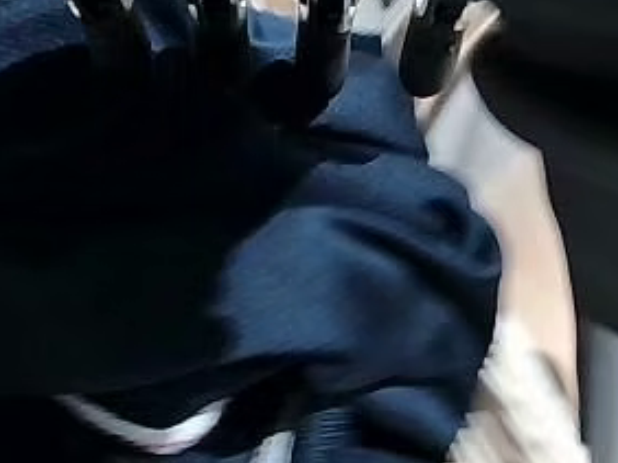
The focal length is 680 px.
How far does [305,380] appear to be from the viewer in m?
0.17

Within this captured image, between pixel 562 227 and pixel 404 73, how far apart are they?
99mm

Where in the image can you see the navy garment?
(112, 367)

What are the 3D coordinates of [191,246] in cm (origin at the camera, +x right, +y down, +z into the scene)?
(-2.6, 0.3, 15.1)

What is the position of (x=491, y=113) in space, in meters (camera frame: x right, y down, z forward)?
(0.019, -0.013, 0.077)

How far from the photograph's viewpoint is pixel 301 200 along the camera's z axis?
16.2cm

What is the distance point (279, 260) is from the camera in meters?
0.16

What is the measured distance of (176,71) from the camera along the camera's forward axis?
0.504 feet

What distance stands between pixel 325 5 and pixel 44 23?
6.2 cm

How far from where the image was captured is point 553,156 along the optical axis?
7.3 cm

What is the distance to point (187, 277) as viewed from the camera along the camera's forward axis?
148 mm

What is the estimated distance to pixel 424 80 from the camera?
0.560 feet

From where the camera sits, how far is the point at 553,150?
7.2 cm

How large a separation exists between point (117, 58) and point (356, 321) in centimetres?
7.9
